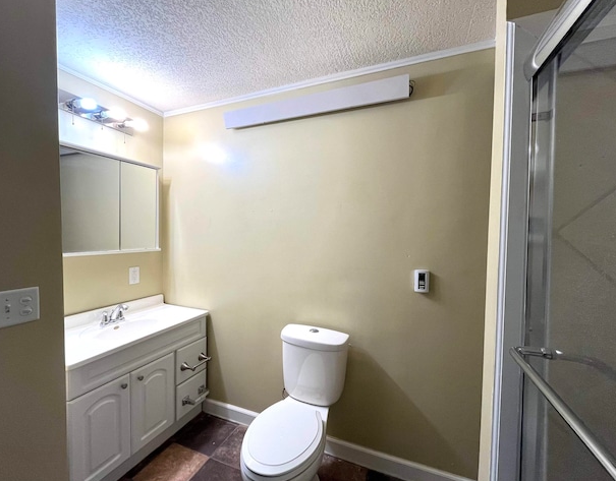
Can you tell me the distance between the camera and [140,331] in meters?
1.59

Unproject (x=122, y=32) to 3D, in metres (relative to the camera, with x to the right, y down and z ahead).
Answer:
(-0.89, -1.00, 1.27)

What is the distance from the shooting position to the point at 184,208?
2024mm

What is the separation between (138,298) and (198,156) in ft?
3.78

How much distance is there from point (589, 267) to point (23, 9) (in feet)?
5.70

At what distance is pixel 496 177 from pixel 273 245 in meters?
1.26

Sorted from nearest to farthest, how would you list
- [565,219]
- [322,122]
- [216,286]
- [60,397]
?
[565,219] → [60,397] → [322,122] → [216,286]

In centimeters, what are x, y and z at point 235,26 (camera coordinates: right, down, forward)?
(-34, -99, 122)

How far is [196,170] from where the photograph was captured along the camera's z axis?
1985 mm

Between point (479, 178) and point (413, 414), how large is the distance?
52.0 inches

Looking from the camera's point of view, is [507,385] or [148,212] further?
[148,212]

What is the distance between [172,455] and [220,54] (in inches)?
92.6

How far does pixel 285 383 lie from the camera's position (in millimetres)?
1539

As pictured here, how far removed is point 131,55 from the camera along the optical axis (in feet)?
4.71

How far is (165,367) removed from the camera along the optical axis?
1.63 meters

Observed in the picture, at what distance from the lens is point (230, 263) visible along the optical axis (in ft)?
6.16

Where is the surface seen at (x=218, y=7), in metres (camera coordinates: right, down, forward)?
(-0.38, -0.99, 1.12)

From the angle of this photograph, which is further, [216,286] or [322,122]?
[216,286]

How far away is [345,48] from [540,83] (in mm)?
939

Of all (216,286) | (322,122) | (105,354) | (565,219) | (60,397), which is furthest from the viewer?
(216,286)

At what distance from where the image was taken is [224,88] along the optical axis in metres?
1.74

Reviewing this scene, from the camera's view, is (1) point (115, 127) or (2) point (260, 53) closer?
(2) point (260, 53)

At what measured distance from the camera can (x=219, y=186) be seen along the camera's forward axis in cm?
189
